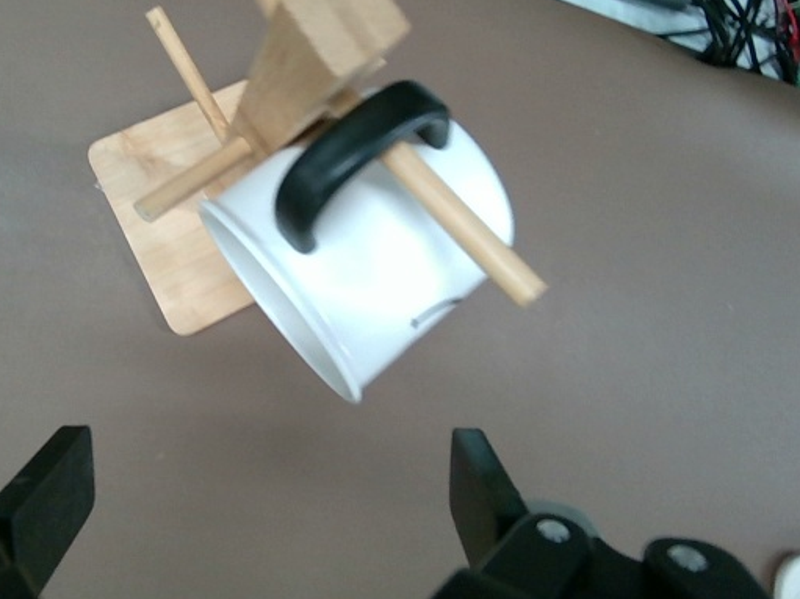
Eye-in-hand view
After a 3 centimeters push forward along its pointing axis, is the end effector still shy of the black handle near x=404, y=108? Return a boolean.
False
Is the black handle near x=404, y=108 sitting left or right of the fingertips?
Right.
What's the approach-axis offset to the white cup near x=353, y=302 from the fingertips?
0.034 meters.
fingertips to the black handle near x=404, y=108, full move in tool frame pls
0.037 meters right, 0.096 meters up, 0.015 meters forward.
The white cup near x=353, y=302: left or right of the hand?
Right.
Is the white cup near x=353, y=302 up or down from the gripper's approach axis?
Up.
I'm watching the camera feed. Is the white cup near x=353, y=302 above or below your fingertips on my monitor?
Above.
